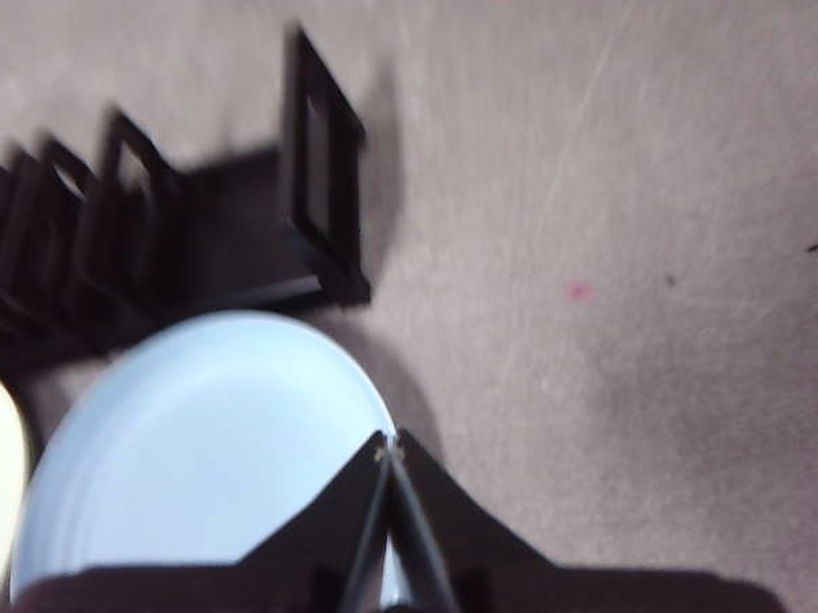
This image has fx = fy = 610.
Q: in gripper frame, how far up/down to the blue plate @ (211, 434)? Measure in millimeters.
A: 92 millimeters down
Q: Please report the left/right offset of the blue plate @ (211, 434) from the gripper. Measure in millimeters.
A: 91 millimeters to the left
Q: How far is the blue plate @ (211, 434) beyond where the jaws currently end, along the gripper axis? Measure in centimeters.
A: 15.7 centimeters
